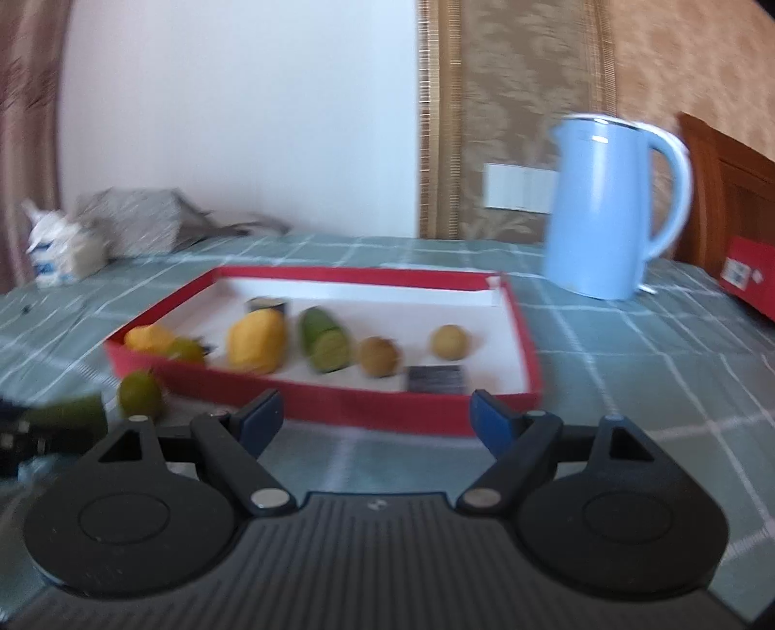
Which side of the green fruit at column 324, row 339 is the blue kettle on in the image, left or right? right
left or right: which way must the large yellow pepper-like fruit at column 256, row 339 shift to be centred horizontally in the frame? right
Using the large yellow pepper-like fruit at column 256, row 339 as the baseline, is the blue kettle farther from the camera or closer to it? farther
Benchmarked against the green fruit at column 324, row 339, is the blue kettle farther or closer from the viewer's standpoint? farther
Is the green fruit at column 324, row 339 too wide to fit between the fingers when they open to 2 inches? Reply YES or NO. NO
